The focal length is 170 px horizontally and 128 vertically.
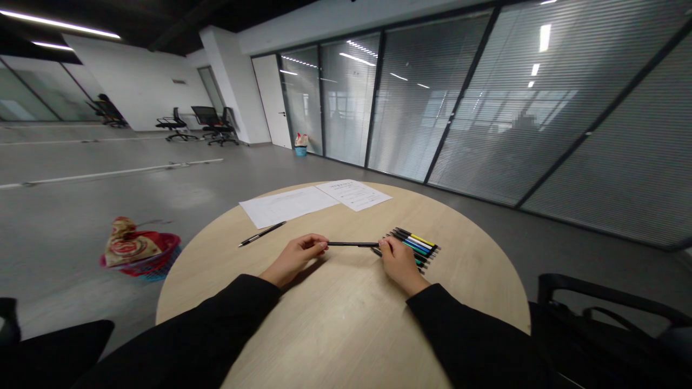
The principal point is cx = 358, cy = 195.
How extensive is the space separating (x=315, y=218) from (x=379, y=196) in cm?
30.8

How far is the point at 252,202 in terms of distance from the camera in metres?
0.635

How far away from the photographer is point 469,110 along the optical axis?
6.286m

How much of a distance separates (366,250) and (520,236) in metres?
2.467

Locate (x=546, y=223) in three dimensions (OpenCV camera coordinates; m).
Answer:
(2.162, 0.428, 1.985)

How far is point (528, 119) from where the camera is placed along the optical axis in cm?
523.8

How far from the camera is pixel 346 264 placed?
41.5 cm

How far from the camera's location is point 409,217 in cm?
61.4

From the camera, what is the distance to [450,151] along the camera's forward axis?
3.970 meters

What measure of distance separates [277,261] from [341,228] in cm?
23.4

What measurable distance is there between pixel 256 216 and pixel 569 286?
3.495ft

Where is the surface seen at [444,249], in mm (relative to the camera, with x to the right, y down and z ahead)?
(239, 201, 480)

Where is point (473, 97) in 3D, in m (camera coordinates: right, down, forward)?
(3.816, -4.309, 5.744)

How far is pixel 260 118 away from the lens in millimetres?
4314

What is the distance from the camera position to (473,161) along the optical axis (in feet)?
10.691

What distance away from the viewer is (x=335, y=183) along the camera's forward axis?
0.844 meters
